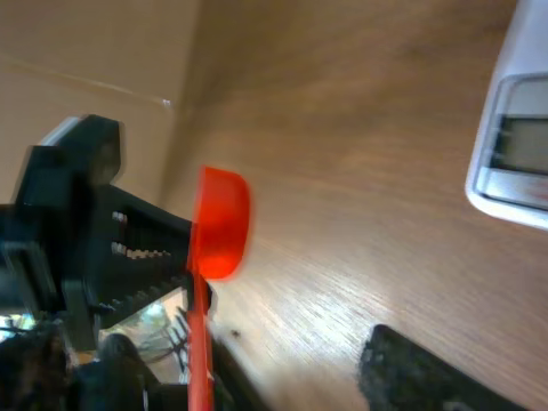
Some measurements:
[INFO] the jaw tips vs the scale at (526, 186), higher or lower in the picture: Lower
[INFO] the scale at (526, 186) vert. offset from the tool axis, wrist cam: Up: 1.2 cm
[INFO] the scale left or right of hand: Right
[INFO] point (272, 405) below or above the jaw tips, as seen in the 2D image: Below
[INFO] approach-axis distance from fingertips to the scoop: 7.5 cm
